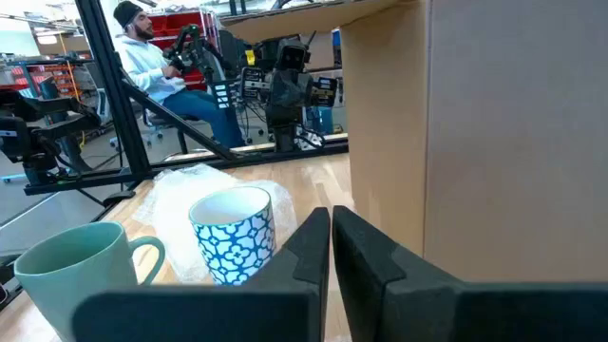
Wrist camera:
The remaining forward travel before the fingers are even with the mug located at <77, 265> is 128mm.
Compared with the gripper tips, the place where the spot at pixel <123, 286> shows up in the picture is lower.
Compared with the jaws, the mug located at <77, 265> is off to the left.
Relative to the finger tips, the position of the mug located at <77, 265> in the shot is lower.
